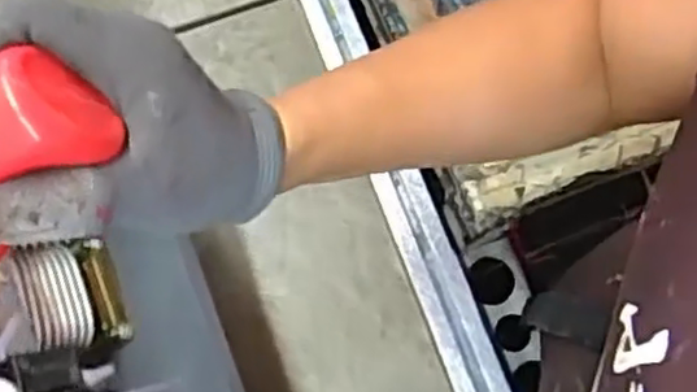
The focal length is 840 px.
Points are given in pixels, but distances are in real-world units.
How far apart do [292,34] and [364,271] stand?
214 millimetres

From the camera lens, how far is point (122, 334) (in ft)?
1.787

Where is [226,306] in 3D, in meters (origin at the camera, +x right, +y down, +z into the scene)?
(-0.093, 0.084, 0.659)

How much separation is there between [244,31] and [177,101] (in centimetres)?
44.1

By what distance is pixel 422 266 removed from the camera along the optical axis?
0.672 metres

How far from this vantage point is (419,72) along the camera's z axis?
1.213 feet

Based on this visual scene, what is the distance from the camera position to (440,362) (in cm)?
65.4

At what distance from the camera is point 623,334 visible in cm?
30.8

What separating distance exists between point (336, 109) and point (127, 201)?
0.107 meters

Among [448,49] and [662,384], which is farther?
[448,49]

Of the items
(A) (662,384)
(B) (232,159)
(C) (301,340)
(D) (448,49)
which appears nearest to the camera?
(A) (662,384)

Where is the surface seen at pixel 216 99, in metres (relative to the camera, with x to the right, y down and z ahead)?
(-0.049, -0.036, 0.311)

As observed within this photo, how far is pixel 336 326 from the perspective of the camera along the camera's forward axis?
0.657 meters

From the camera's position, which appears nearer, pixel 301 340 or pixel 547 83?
pixel 547 83

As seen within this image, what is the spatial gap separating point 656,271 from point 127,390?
0.370 metres

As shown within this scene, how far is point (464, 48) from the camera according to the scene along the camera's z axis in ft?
1.230

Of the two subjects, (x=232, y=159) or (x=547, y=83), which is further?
(x=547, y=83)

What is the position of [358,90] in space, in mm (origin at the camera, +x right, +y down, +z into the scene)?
(4, -46, 360)

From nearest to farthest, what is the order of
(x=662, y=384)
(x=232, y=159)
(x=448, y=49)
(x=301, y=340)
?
(x=662, y=384) → (x=232, y=159) → (x=448, y=49) → (x=301, y=340)

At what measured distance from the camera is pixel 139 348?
545 mm

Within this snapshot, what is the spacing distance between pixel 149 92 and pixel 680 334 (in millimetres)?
192

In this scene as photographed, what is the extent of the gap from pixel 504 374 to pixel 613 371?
348mm

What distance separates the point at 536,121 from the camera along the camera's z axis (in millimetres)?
387
